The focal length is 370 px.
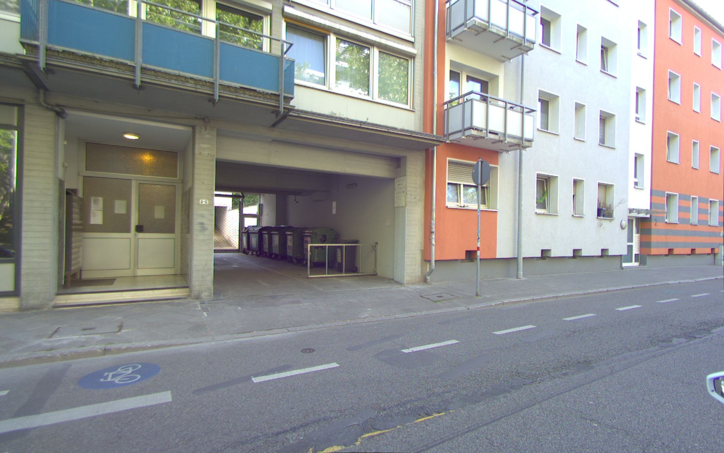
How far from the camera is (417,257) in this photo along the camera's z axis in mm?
10329

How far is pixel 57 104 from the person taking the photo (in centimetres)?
629

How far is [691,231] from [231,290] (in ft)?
74.6

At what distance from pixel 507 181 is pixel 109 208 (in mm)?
11139

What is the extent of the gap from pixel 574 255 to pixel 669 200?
8.26 meters

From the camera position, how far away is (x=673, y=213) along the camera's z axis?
1805 centimetres

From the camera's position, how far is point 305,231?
44.0 ft

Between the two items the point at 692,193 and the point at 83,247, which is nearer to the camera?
the point at 83,247

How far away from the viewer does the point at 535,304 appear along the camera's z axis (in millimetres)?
8192

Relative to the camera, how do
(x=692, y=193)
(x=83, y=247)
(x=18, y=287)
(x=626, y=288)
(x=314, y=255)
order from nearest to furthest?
1. (x=18, y=287)
2. (x=83, y=247)
3. (x=626, y=288)
4. (x=314, y=255)
5. (x=692, y=193)

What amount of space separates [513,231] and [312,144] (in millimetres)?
7071

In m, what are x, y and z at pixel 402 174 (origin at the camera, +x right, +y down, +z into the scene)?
(1.02, -1.42, 10.11)

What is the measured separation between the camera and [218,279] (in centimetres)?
943

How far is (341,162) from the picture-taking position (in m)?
9.68

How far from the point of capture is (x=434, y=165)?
34.0 ft

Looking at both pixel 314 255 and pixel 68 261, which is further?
pixel 314 255

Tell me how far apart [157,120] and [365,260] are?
6.96m

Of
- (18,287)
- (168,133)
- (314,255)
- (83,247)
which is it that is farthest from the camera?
(314,255)

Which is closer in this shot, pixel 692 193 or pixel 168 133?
pixel 168 133

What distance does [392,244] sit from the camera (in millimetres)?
10503

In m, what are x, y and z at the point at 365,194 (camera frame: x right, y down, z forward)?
(0.02, -1.10, 12.18)

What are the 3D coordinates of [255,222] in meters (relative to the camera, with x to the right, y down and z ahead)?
(-6.35, -0.38, 21.65)

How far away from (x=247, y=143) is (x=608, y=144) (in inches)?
557
